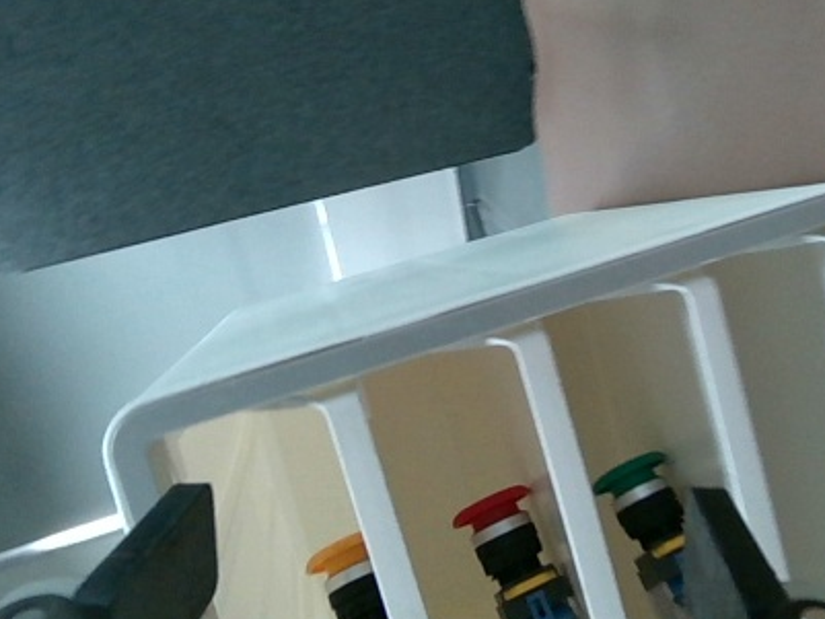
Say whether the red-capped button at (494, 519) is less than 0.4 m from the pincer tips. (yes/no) yes
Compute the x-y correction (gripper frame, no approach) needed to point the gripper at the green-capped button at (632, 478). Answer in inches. Move the gripper 2.8 in to the right and 2.8 in down.
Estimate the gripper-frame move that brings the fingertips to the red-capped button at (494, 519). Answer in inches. In the end effector's own frame, reaching the red-capped button at (494, 519) takes a move of 0.3 in to the right, 3.3 in down and 7.3 in forward.
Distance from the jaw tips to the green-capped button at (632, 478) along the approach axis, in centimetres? Roughly 20.1 cm.
